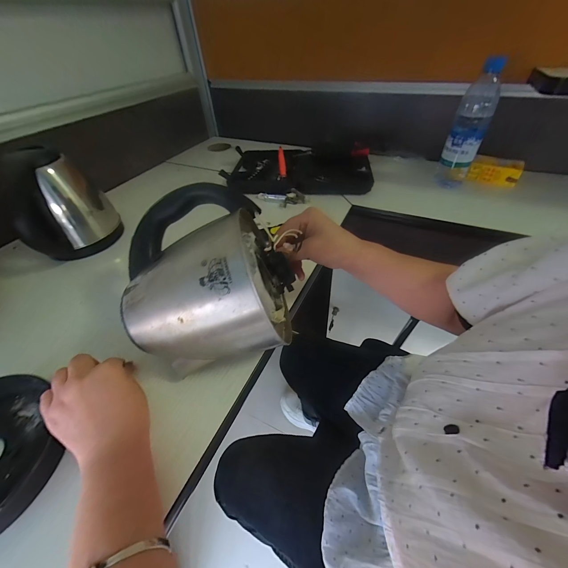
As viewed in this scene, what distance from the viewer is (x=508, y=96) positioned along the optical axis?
1.802 ft

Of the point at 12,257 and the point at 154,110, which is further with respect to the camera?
the point at 154,110

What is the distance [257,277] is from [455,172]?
560 mm

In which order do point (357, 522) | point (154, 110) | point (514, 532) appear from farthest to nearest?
point (154, 110), point (357, 522), point (514, 532)

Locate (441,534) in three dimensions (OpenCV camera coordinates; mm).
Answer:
(101, 161, 168)

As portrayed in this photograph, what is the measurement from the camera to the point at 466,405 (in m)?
0.218

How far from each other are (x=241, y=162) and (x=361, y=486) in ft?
2.502

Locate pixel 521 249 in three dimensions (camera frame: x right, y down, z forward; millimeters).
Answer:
(267, -39, 294)

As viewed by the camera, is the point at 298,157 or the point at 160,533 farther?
the point at 298,157

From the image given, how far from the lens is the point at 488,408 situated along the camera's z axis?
0.680 ft

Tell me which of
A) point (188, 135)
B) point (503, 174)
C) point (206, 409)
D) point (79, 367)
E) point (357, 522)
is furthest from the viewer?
point (188, 135)

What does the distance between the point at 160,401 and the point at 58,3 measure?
0.889m

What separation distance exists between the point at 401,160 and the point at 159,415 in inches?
30.77

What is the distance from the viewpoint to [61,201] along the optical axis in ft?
1.481

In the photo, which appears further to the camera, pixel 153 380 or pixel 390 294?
pixel 390 294

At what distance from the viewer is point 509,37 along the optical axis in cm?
49.1

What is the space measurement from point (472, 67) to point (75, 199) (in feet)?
2.609

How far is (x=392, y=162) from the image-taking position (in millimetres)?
706

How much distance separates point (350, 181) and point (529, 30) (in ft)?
1.335

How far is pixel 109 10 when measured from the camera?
24.53 inches

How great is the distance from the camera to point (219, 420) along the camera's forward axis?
0.926 ft

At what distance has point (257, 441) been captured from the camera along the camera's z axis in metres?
0.534

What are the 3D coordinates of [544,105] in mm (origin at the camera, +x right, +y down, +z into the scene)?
(563, -387, 567)
